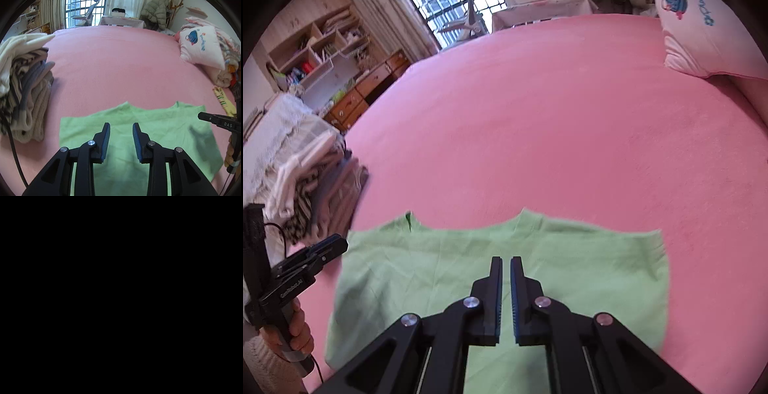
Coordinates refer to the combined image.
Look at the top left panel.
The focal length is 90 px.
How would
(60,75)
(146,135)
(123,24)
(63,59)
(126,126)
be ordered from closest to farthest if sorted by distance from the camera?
(146,135) < (126,126) < (60,75) < (63,59) < (123,24)

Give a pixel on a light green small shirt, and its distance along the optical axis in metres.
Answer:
(150, 127), 0.194 metres

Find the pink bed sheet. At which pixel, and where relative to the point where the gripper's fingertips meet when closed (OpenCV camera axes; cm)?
(112,68), offset (-2.3, -15.2, 16.9)

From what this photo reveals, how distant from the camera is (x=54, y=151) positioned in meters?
0.135

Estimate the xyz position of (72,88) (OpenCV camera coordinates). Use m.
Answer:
(-0.130, -0.039, 0.229)

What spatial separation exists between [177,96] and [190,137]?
0.466 feet

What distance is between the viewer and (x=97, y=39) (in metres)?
0.460

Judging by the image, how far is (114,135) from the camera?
17.4cm

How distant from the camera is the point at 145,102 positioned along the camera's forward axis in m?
0.236

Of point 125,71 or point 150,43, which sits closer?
point 125,71

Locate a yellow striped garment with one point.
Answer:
[222,102]

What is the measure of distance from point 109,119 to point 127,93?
0.091m

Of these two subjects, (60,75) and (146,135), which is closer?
(146,135)

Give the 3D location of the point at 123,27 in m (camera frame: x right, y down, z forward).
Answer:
(0.035, -0.840, 0.798)

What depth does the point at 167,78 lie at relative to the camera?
0.320 m

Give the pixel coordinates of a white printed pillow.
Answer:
(200, 45)

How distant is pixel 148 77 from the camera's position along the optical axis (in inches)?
11.68

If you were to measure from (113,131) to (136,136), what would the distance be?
9.5cm

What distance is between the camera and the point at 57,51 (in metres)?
0.349

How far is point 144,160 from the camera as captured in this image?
0.064m

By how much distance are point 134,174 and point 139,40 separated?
71.6cm
